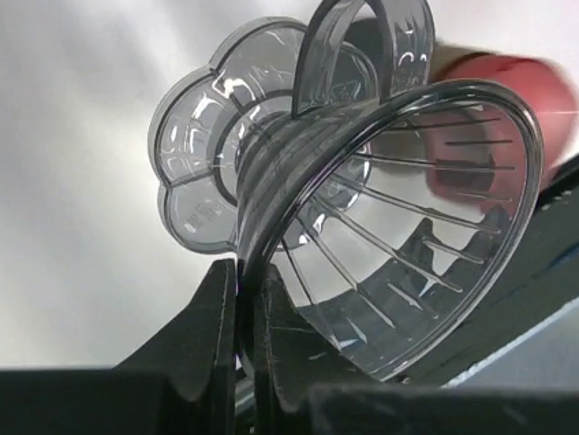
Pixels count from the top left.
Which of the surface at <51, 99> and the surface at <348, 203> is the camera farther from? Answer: surface at <51, 99>
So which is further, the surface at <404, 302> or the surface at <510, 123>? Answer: surface at <404, 302>
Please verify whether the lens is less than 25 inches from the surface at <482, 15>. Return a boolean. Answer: true
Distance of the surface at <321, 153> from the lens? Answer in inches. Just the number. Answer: 4.7
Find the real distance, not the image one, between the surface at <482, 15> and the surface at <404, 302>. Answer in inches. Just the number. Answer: 10.3
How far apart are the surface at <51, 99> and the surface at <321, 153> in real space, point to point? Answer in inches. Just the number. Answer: 8.8
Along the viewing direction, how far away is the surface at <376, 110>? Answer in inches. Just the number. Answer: 4.9
